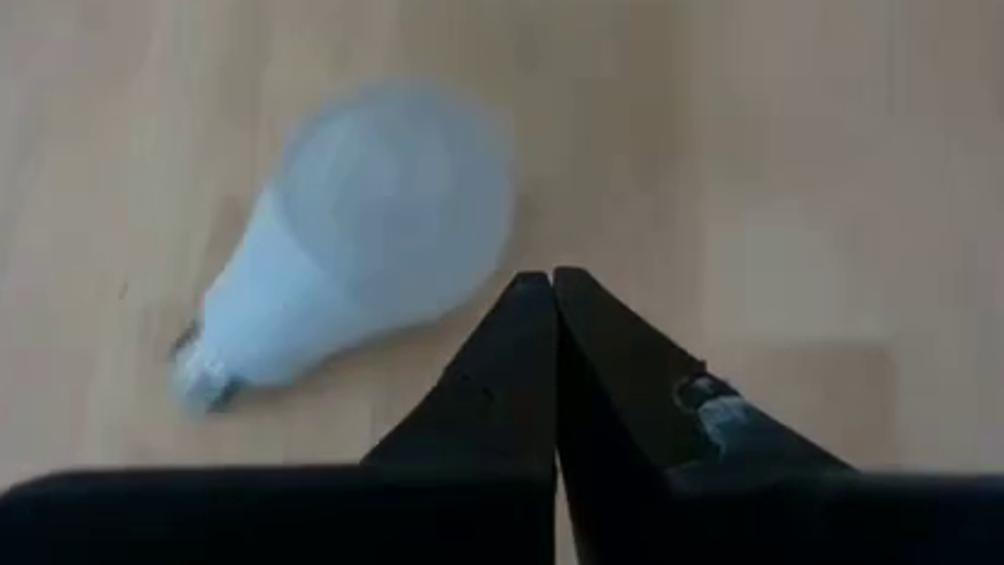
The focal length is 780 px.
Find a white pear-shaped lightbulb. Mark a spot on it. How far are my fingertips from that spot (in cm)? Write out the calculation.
Where the fingertips would meet: at (554, 309), depth ≈ 11.0 cm
White pear-shaped lightbulb: at (382, 216), depth ≈ 21.1 cm
Forward = object depth − fingertip depth = 21.1 − 11.0 = 10.1 cm
Right of the fingertips ≈ -3.7 cm
Down from the fingertips ≈ -0.7 cm
Straight-line distance = √(forward² + right² + down²) = √(10.1² + (-3.7)² + (-0.7)²) = 10.8 cm
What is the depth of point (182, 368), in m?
0.219
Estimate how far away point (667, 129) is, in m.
0.216
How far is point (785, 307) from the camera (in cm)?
19.5
